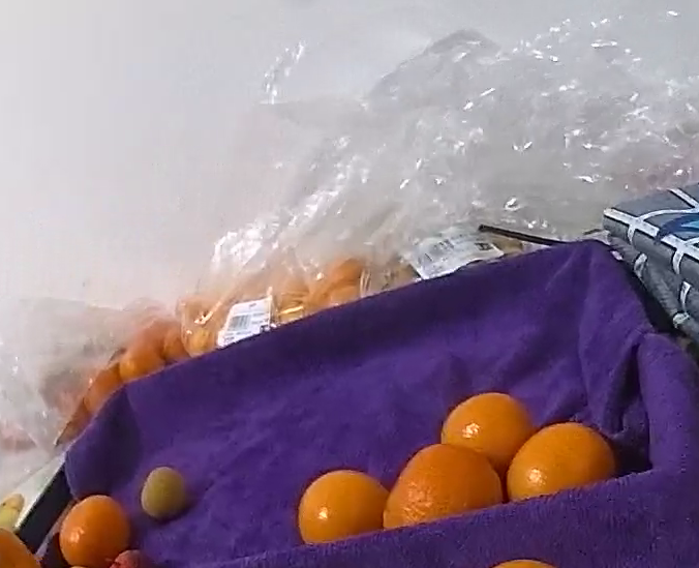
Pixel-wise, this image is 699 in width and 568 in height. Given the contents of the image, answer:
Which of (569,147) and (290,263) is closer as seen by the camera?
(569,147)

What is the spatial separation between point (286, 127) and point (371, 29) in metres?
0.106

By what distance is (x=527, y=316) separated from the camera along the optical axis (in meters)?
0.322

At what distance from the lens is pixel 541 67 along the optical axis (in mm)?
451

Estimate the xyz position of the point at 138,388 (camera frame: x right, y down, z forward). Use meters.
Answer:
(-0.148, 0.062, 0.423)

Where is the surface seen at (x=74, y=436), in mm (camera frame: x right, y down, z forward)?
(-234, 107, 489)

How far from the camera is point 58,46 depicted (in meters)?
0.565

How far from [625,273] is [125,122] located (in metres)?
0.477

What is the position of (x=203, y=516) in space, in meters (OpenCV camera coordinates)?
(-0.074, 0.105, 0.288)

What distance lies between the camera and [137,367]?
52.2 centimetres

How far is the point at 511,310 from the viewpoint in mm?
336

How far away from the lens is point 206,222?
579 mm

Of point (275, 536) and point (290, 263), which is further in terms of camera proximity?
point (290, 263)

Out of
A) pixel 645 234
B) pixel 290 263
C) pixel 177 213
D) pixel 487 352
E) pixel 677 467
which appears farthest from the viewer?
pixel 177 213

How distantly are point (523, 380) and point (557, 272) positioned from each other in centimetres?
7.3

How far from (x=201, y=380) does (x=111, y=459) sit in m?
0.077

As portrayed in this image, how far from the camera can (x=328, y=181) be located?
0.513 m

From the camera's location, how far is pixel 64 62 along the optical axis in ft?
1.866

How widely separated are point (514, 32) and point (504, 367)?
0.302 m

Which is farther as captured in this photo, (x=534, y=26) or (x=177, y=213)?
(x=177, y=213)

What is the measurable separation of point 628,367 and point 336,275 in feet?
0.913

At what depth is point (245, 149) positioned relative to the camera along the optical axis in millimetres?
550

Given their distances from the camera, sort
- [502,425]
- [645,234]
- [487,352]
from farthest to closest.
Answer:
[487,352], [645,234], [502,425]
